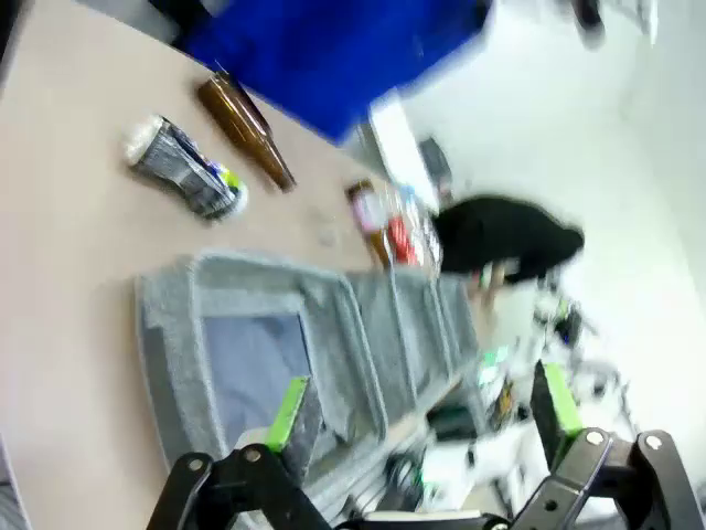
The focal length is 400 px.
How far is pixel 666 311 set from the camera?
8.215ft

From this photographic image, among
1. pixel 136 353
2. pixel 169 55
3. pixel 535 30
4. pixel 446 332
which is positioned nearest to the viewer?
pixel 136 353

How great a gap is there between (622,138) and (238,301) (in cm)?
362.0

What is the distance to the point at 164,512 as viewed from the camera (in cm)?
7.5

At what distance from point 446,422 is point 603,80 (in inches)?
107.21

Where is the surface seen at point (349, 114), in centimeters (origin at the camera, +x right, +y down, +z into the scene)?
(-0.8, -32.3, 78.2)

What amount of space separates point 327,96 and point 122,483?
2.294 ft

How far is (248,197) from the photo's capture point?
1.686 feet

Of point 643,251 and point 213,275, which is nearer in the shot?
point 213,275

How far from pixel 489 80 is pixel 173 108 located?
8.349ft

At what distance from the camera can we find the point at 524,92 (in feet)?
8.33

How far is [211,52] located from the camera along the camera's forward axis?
0.62 m

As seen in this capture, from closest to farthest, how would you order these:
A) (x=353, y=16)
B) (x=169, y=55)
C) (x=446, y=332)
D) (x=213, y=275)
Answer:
(x=213, y=275) → (x=169, y=55) → (x=353, y=16) → (x=446, y=332)

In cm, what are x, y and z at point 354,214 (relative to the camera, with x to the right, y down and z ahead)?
(0.4, -11.8, 83.4)

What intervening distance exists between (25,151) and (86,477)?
0.26m

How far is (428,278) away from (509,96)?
239.2 centimetres

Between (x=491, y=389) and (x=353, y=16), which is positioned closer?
(x=353, y=16)

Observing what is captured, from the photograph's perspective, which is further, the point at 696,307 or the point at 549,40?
the point at 696,307

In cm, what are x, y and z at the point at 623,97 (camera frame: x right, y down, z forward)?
(226.4, -144.7, 257.4)

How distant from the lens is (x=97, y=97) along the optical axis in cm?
32.3

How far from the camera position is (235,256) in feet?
1.06

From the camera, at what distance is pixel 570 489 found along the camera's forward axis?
6.9 cm

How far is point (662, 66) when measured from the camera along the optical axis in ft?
6.18
